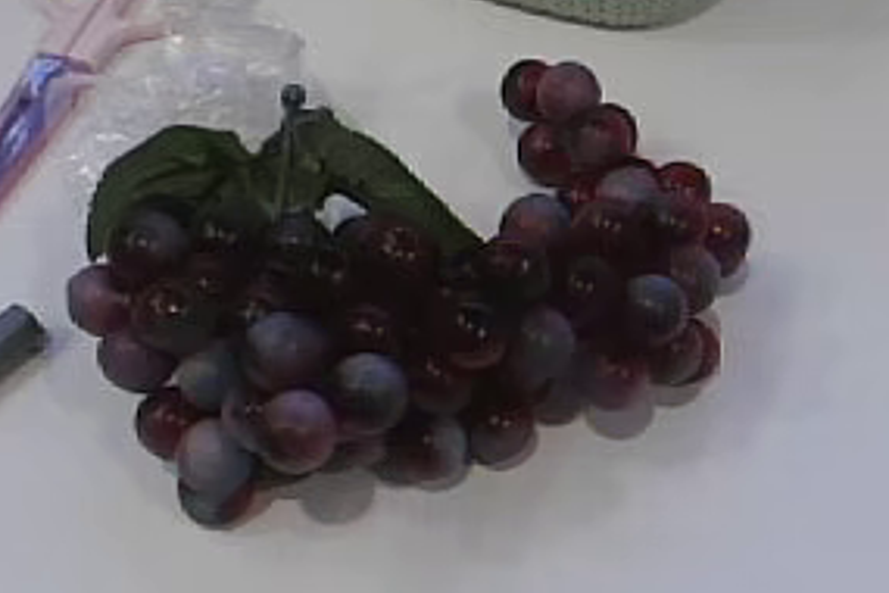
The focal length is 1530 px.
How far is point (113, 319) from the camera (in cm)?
37.5
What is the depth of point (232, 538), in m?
0.39
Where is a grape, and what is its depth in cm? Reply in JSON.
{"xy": [132, 366], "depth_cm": 36.9}
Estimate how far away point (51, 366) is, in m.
0.41
